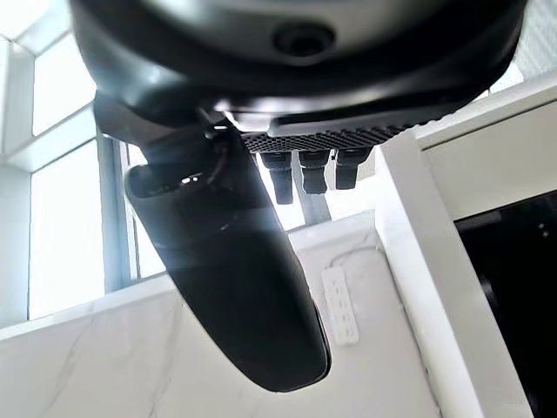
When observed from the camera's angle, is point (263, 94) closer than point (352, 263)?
Yes

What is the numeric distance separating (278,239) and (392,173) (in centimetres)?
24.3

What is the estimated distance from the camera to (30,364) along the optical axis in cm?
116.8

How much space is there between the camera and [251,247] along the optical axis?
0.070 meters

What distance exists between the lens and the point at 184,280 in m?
0.070

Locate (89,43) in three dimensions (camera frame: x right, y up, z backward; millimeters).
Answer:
(-35, 33, -49)

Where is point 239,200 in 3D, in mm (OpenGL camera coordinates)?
(-10, 4, -68)

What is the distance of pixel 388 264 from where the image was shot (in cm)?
74.9

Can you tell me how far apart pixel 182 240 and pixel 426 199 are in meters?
0.267

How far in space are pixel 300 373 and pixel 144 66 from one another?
9.0 cm

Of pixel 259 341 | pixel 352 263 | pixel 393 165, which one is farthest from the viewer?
pixel 352 263

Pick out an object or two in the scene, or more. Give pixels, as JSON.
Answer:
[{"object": "wall socket strip", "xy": [339, 306]}]

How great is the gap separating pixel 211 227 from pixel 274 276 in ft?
0.072

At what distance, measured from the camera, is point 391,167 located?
0.915 ft

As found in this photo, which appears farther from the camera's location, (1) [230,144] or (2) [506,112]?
(2) [506,112]

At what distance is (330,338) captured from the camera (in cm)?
76.7

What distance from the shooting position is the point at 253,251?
0.229 ft

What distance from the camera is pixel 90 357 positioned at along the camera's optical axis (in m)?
1.049
